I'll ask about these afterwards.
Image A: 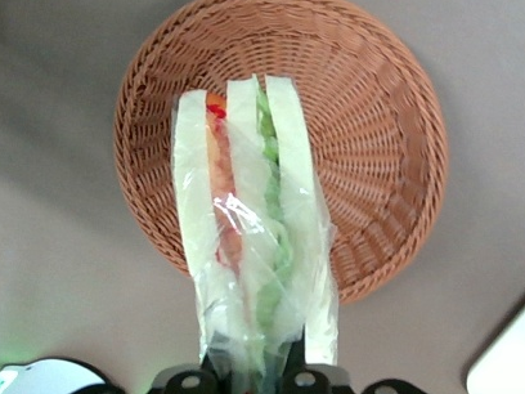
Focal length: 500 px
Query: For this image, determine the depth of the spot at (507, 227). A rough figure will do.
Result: approximately 46 centimeters
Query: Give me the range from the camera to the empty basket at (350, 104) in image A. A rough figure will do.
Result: approximately 44 centimeters
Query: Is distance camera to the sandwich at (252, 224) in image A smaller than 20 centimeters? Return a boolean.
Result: true
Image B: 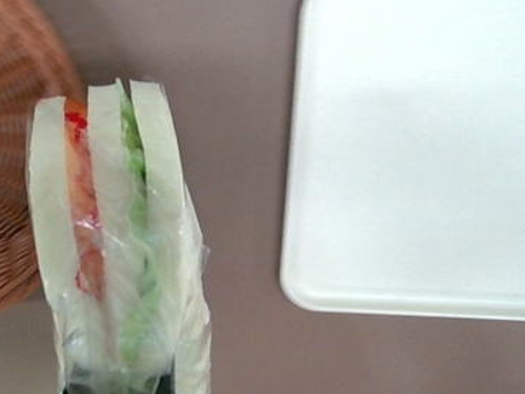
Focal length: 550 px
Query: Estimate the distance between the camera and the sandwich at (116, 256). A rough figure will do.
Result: approximately 15 centimeters
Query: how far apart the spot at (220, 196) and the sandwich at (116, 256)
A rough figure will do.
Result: approximately 29 centimeters
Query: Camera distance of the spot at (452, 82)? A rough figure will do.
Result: approximately 41 centimeters
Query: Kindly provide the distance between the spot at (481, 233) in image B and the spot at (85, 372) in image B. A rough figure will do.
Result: approximately 39 centimeters
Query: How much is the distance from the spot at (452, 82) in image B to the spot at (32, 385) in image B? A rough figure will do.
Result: approximately 45 centimeters
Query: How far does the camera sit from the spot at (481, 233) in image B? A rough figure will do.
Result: approximately 46 centimeters
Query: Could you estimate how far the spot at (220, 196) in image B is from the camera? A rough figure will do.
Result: approximately 44 centimeters
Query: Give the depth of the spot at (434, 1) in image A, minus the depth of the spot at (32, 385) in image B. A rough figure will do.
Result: -11 centimeters
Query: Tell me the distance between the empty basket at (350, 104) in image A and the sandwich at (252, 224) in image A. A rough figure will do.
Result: approximately 31 centimeters
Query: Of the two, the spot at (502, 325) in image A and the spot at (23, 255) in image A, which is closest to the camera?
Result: the spot at (502, 325) in image A
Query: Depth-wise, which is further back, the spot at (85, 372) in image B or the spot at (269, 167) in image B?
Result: the spot at (269, 167) in image B
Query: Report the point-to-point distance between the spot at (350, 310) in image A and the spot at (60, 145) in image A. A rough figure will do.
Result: approximately 35 centimeters
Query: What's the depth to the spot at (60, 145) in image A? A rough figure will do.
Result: approximately 54 centimeters
